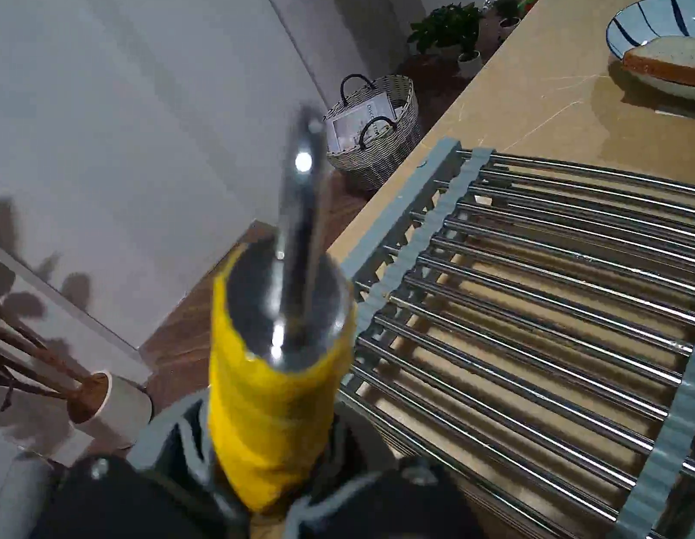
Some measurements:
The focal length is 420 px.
Input: Depth of the knife @ x=280, y=393 from the viewer (centimetres)? No need to be exact. Answer in a sentence.
Output: Seen from the camera, the knife @ x=280, y=393 lies at a depth of 6 centimetres.
Input: Quick one: depth of the point at x=399, y=521 (centimetres)? No need to be exact. Answer in a sentence.
Output: Seen from the camera, the point at x=399, y=521 lies at a depth of 7 centimetres.
Input: Measure how far the point at x=148, y=85 and the knife @ x=280, y=393 are from each other. Answer in centimetres. No need to be exact. Answer in a sentence.
Output: The distance from the point at x=148, y=85 to the knife @ x=280, y=393 is 165 centimetres.
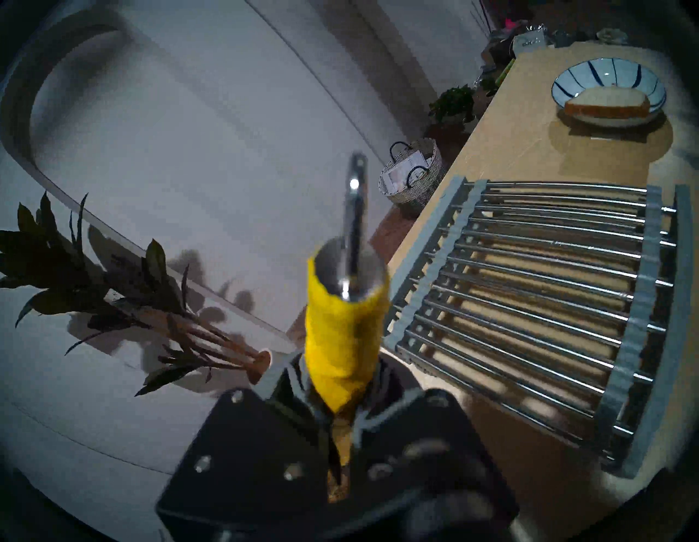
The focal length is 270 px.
Input: Depth of the point at x=294, y=14 from the viewer (centimetres)? No need to be exact. Answer in a sentence.
Output: Seen from the camera, the point at x=294, y=14 lies at a depth of 137 centimetres.
Input: Quick one: depth of the knife @ x=345, y=333 (centimetres)? No need to be exact. Answer in a sentence.
Output: Seen from the camera, the knife @ x=345, y=333 lies at a depth of 6 centimetres.
Input: Measure how far the point at x=216, y=350 and the knife @ x=345, y=333 are from each other. Answer in centimetres. No need to be exact. Answer in a sentence.
Output: The distance from the point at x=216, y=350 to the knife @ x=345, y=333 is 149 centimetres.
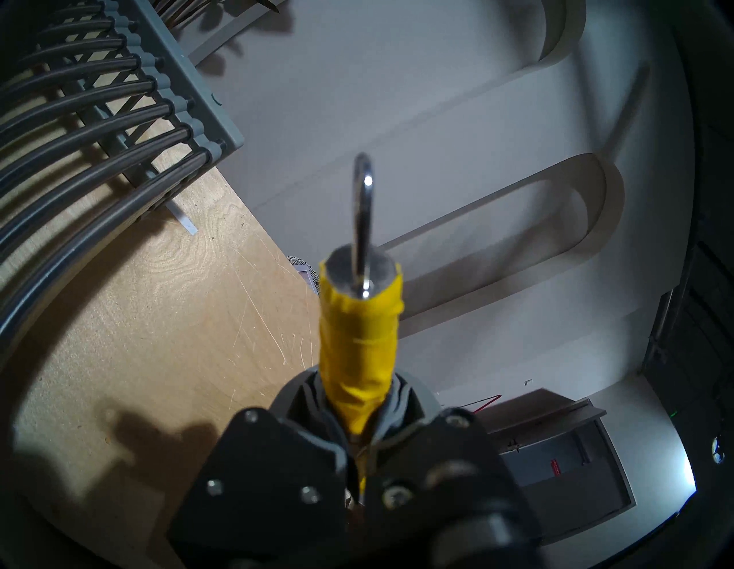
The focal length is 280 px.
Input: Depth of the point at x=450, y=215 from the viewer (centimetres)? No need to be exact. Answer in a sentence.
Output: Seen from the camera, the point at x=450, y=215 lies at a depth of 172 centimetres.
Input: Quick one: depth of the point at x=614, y=343 (centimetres)? No need to be exact. Answer in a sentence.
Output: Seen from the camera, the point at x=614, y=343 lies at a depth of 263 centimetres.
Input: Measure how far the point at x=464, y=391 and the point at x=547, y=401 are from each other. Answer in centimetres. No need to be exact. Answer in a sentence.
Output: The distance from the point at x=464, y=391 to the point at x=547, y=401 is 130 centimetres.
